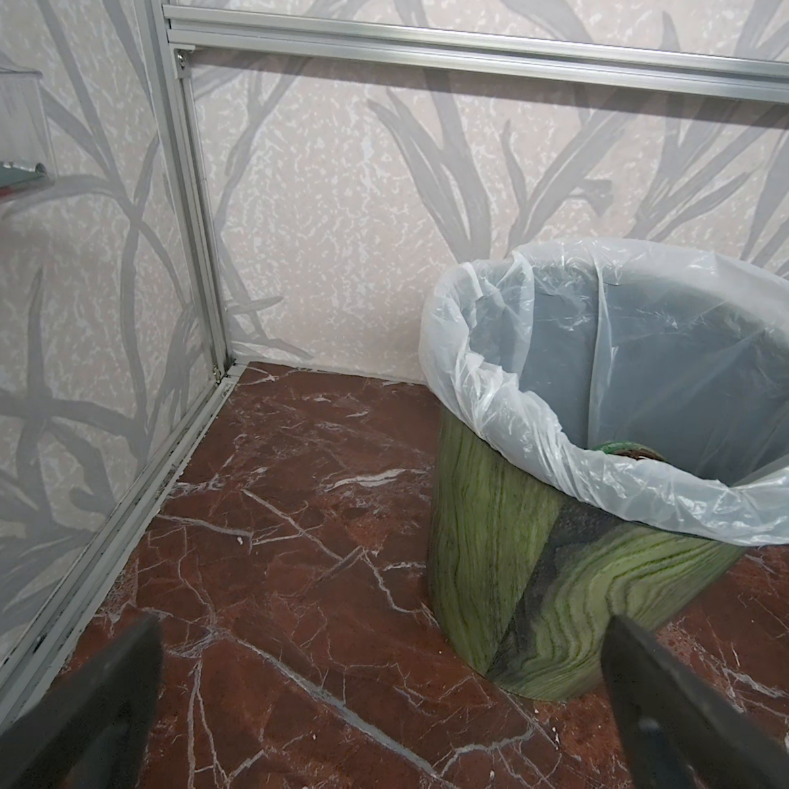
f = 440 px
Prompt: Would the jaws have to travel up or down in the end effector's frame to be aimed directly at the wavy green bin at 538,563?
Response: Down.

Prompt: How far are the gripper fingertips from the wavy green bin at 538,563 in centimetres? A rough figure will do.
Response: Roughly 19 cm.

